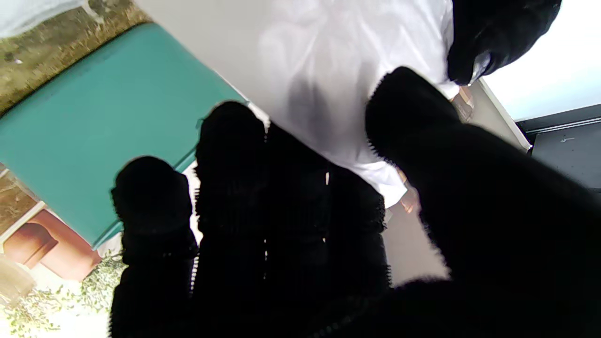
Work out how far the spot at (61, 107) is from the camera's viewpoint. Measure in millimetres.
245 mm
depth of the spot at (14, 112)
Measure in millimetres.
233 mm
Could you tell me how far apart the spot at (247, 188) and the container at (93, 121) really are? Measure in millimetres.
255 mm
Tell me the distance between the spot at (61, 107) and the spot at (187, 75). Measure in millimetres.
124 mm
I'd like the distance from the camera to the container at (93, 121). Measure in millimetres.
254 mm
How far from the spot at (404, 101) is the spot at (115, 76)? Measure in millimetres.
300 mm
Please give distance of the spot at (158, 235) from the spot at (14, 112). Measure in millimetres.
265 mm
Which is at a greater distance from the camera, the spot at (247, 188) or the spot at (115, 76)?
The spot at (115, 76)
